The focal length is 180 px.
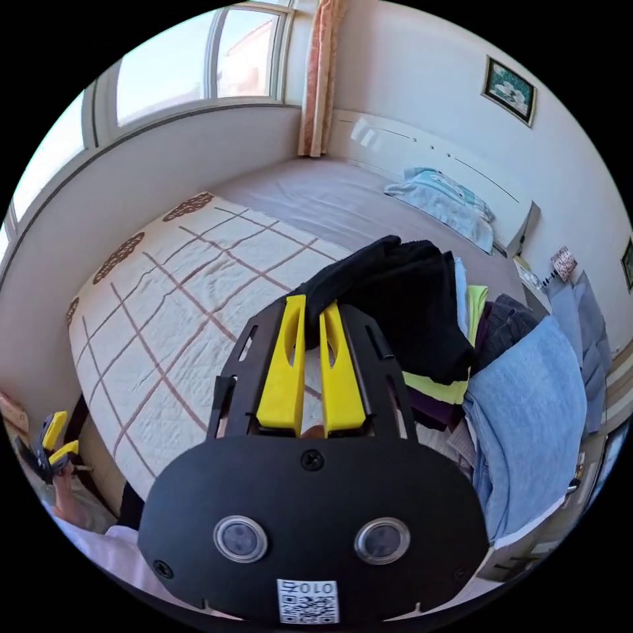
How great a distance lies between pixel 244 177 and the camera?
0.896 metres

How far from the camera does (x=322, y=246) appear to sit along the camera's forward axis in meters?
0.573

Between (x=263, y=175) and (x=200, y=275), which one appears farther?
(x=263, y=175)

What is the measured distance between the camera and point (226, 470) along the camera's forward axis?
4.0 centimetres

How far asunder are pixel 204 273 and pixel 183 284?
0.069m

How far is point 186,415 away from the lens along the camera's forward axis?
0.290m

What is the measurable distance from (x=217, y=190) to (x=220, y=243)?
57.6 centimetres

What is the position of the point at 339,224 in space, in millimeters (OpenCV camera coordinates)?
(88, -388, 664)

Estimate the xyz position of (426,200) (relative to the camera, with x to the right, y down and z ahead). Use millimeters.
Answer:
(693, -778, 901)

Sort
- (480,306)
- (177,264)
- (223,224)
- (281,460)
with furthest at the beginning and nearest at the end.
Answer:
1. (223,224)
2. (177,264)
3. (480,306)
4. (281,460)

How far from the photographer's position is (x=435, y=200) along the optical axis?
874 mm

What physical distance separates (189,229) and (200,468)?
0.837 meters

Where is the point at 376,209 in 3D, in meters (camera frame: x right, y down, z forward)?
(0.298, -0.570, 0.797)

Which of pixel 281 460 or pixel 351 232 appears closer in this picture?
pixel 281 460

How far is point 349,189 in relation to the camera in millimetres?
894

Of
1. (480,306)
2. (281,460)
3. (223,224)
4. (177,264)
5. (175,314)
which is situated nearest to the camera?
(281,460)

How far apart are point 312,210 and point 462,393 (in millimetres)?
800

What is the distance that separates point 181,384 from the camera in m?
0.319

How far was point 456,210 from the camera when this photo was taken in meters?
0.836

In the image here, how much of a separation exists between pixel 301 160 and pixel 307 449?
1787mm

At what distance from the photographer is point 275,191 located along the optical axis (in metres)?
0.783

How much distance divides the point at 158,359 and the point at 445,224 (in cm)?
147.7

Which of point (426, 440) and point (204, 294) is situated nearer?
point (426, 440)
